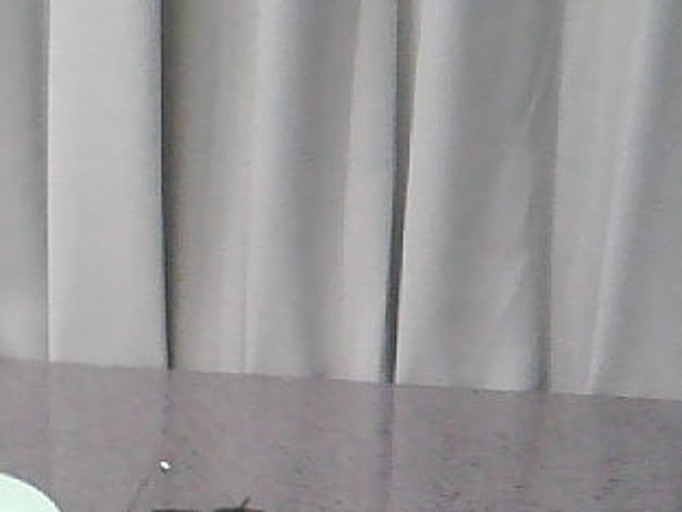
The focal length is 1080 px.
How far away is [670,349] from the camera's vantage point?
802 mm

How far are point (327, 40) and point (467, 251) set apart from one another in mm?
185

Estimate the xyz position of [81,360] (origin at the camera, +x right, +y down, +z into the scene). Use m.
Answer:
(-0.197, 0.079, 0.799)

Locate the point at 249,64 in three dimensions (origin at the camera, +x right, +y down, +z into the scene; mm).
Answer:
(-65, -137, 772)

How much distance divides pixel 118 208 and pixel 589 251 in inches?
13.54

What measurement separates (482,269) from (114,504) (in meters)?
0.360

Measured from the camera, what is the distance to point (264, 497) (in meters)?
0.580

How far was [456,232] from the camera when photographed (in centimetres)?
80.4

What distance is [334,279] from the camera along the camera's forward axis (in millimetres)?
805

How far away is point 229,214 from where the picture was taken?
31.11 inches

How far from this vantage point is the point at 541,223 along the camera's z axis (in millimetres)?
803

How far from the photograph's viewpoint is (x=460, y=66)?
74.9 cm

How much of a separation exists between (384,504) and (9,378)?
0.322 metres

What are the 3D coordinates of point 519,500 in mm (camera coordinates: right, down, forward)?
(98, 135, 602)

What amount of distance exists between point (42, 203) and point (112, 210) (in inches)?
2.04

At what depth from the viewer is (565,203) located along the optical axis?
0.804m

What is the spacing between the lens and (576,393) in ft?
2.681

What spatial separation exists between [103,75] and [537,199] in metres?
0.322
